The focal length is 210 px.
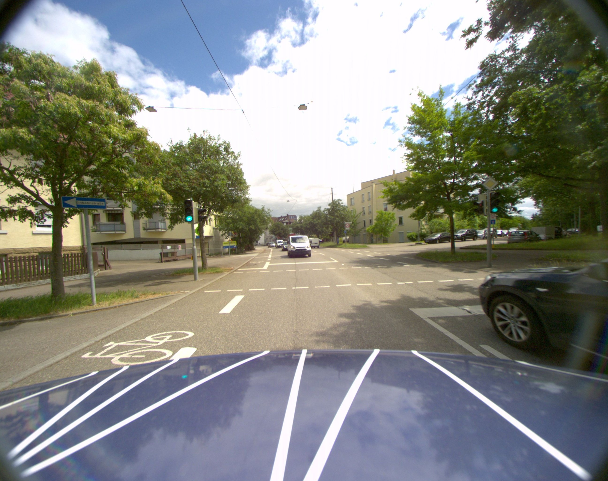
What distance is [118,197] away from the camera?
6.65 meters

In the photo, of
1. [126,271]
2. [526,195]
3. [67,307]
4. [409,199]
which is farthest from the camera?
[526,195]

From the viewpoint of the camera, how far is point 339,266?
12911 millimetres

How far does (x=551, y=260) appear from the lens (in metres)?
10.1

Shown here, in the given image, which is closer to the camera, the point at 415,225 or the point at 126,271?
the point at 126,271

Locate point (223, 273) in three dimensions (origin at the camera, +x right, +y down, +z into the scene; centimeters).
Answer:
(-435, 159, 1134)

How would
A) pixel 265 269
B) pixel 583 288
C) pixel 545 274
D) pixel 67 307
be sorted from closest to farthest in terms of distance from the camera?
pixel 67 307 → pixel 583 288 → pixel 545 274 → pixel 265 269

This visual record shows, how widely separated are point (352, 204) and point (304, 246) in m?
36.8

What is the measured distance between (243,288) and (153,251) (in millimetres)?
20066

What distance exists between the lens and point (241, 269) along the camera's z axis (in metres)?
13.4

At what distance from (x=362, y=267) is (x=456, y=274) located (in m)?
4.64

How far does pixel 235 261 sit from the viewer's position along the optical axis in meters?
19.0

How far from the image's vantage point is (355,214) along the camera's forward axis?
4393 centimetres

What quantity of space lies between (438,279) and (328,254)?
48.9 feet

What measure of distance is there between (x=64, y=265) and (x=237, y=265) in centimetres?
940

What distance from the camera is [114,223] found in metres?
24.7

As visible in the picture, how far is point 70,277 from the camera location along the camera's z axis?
34.5 feet

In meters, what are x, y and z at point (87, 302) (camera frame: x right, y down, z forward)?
(-6.17, 1.69, 6.05)

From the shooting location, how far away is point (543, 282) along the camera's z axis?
6.79m

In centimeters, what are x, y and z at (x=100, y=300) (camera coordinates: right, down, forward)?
(-586, 163, 610)

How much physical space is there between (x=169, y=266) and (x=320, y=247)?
2441 cm

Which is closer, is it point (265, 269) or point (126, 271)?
point (265, 269)

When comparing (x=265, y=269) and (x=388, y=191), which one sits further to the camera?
(x=388, y=191)
